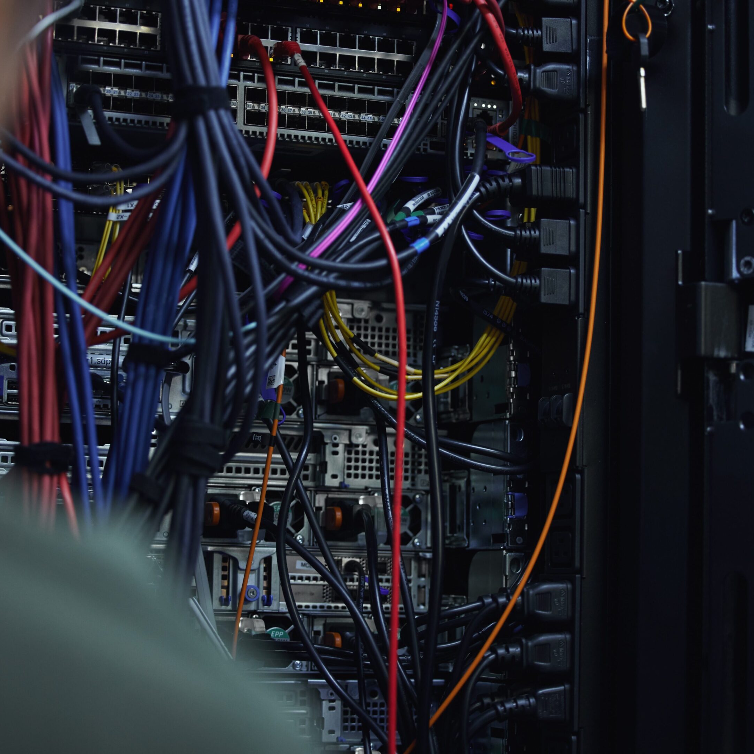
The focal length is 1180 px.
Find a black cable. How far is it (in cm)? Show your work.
Position in the image: (286, 573)
Opposite edges: (298, 331), (383, 743)
Span in the image = √((383 - 298)² + (743 - 331)²) = 421 px
Physical span ≈ 37.9 cm
Depth = focal length × physical span / span in the image = 1180 × 37.9 / 421 = 106.2 cm
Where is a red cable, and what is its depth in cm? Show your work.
Position in the image: (270, 131)
Opposite edges: (185, 297), (262, 42)
Span in the image = √((262 - 185)² + (297 - 42)²) = 266 px
Physical span ≈ 22.6 cm
Depth = focal length × physical span / span in the image = 1180 × 22.6 / 266 = 100.3 cm
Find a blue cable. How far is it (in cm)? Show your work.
Position in the image: (76, 322)
Opposite edges: (52, 68), (88, 520)
Span in the image = √((88 - 52)² + (520 - 68)²) = 453 px
Physical span ≈ 35.2 cm
Depth = focal length × physical span / span in the image = 1180 × 35.2 / 453 = 91.7 cm
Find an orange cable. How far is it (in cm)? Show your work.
Position in the image: (259, 518)
Opposite edges: (232, 654), (286, 351)
Span in the image = √((286 - 232)² + (654 - 351)²) = 308 px
Physical span ≈ 28.0 cm
Depth = focal length × physical span / span in the image = 1180 × 28.0 / 308 = 107.3 cm
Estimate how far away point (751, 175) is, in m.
1.02
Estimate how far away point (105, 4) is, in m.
1.04
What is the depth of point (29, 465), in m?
0.87
